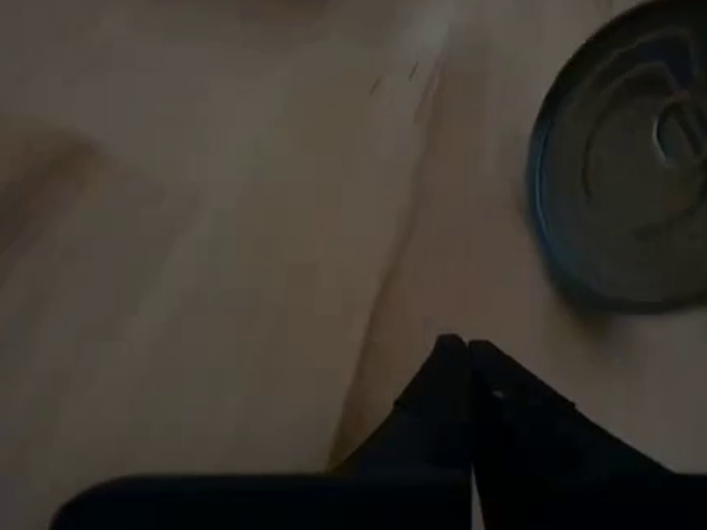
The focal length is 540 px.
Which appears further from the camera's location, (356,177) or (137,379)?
(356,177)

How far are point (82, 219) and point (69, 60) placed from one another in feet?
0.146

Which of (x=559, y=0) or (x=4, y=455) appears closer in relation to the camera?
(x=4, y=455)

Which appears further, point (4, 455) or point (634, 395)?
point (634, 395)

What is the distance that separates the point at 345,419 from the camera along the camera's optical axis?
0.116 meters

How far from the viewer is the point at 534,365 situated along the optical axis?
0.144 metres

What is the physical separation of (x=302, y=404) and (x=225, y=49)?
0.104 meters

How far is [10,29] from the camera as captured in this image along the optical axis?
0.135 metres

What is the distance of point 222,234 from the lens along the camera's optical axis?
128 millimetres

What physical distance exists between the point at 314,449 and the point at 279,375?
0.017 meters

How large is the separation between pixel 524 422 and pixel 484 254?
0.095 meters

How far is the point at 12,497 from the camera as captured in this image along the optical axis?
9.0cm

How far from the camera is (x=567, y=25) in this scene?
0.871ft

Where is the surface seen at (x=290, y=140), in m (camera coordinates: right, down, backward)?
(-0.016, -0.034, -0.151)

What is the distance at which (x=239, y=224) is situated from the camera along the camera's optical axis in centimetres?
13.1

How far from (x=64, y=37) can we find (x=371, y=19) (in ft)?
0.329

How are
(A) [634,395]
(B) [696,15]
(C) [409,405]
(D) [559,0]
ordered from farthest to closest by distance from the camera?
(D) [559,0] > (A) [634,395] > (B) [696,15] > (C) [409,405]

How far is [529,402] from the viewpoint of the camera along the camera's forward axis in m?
0.073

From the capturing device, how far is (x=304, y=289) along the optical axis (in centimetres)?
12.9

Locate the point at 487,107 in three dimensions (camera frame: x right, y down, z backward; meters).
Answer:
(0.050, -0.059, -0.198)

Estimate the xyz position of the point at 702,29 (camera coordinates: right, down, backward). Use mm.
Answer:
(88, -60, -126)

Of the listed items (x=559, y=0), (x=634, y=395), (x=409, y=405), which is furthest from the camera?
(x=559, y=0)

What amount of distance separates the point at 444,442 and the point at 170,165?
0.320 ft
